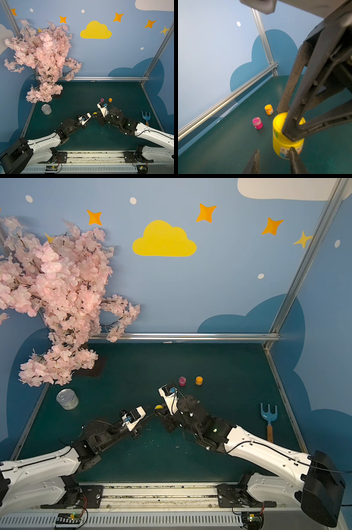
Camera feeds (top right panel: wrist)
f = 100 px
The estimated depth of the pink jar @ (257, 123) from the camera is 35.9 centimeters.
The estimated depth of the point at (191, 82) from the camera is 48.2 centimeters.
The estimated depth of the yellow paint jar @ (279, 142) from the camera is 9.9 centimeters.
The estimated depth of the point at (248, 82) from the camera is 64.2 centimeters.
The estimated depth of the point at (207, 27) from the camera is 51.9 centimeters.
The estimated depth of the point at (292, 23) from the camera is 58.2 centimeters.
